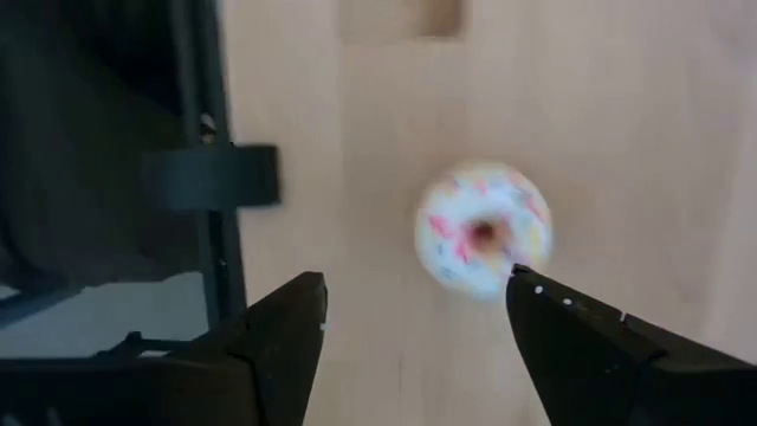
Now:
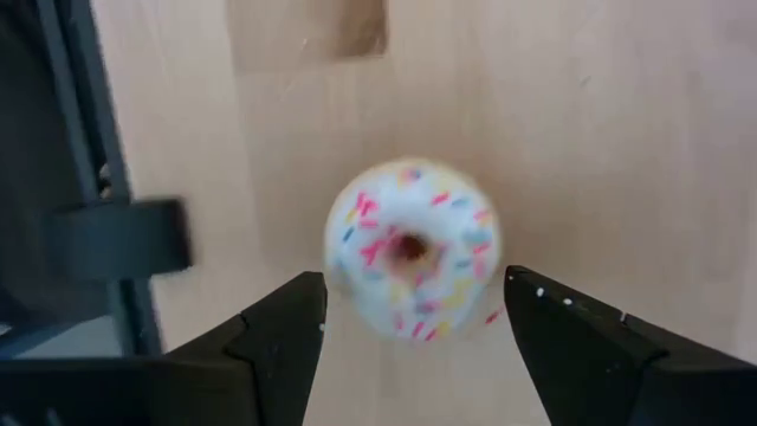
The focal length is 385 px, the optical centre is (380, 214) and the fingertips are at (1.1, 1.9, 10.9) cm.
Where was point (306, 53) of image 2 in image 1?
[398, 29]
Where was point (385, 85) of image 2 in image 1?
[457, 63]
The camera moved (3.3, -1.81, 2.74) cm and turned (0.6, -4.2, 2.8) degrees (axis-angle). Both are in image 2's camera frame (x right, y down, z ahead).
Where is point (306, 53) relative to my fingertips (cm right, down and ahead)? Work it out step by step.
Same point in image 1: (398, 29)
Lens distortion: small
With the camera's turn undone = (398, 29) rotated by (-0.6, 4.2, -2.8) degrees = (417, 32)
Shift in x = 417 - 306 = 111 px
Pixels from centre = 417 - 380 = 37 px
Depth = (focal length * move right - pixels from centre * move ahead) / shift = (385 * 3.3 - 37 * 2.74) / 111 = (1270.5 - 101.38) / 111 = 1169.12 / 111 = 10.5 cm
Right of the camera = (x - centre x) * depth / focal length = (306 - 380) * 10.5 / 385 = -2.0 cm
Down from the camera = (y - centre y) * depth / focal length = (53 - 214) * 10.5 / 385 = -4.4 cm
Offset = (right, down, depth) - fingertips = (-2.0, -4.4, 10.5) - (1.1, 1.9, 10.9) = (-3.1, -6.3, -0.4) cm
Between the fingers? no
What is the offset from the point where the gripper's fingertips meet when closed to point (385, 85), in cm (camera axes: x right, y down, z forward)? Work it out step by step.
Same point in image 1: (457, 63)
Lens distortion: small
With the camera's turn undone = (457, 63) rotated by (-0.6, 4.2, -2.8) degrees = (479, 61)
Shift in x = 479 - 385 = 94 px
Pixels from centre = 479 - 380 = 99 px
Depth = (focal length * move right - pixels from centre * move ahead) / shift = (385 * 3.3 - 99 * 2.74) / 94 = (1270.5 - 271.26) / 94 = 999.24 / 94 = 10.6 cm
Right of the camera = (x - centre x) * depth / focal length = (385 - 380) * 10.6 / 385 = 0.1 cm
Down from the camera = (y - centre y) * depth / focal length = (85 - 214) * 10.6 / 385 = -3.6 cm
Offset = (right, down, depth) - fingertips = (0.1, -3.6, 10.6) - (1.1, 1.9, 10.9) = (-1.0, -5.5, -0.3) cm
Between the fingers? no
